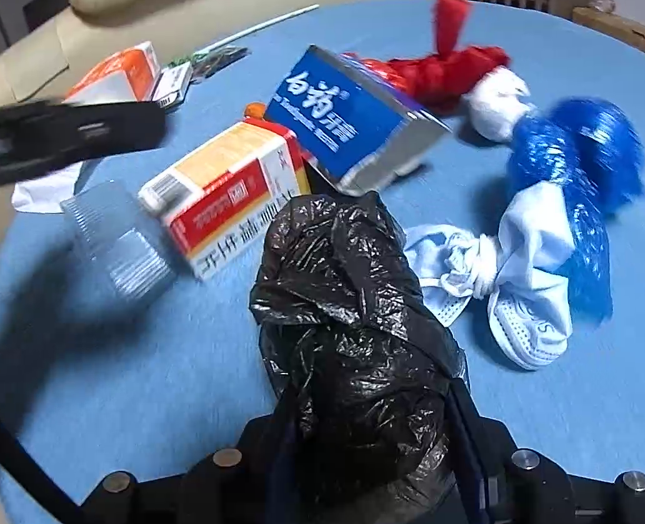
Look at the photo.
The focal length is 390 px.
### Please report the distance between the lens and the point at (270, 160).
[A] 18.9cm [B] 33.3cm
[A]

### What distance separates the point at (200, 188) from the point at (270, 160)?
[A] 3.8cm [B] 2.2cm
[A]

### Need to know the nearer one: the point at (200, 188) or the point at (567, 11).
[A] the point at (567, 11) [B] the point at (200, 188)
[B]

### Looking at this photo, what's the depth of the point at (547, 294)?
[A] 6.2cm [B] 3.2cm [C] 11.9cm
[C]

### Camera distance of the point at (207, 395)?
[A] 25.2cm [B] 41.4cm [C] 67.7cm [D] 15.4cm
[D]

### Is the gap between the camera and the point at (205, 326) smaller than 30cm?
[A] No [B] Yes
[B]

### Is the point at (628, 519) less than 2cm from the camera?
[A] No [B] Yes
[A]

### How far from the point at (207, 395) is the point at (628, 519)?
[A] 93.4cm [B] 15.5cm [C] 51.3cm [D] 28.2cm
[B]

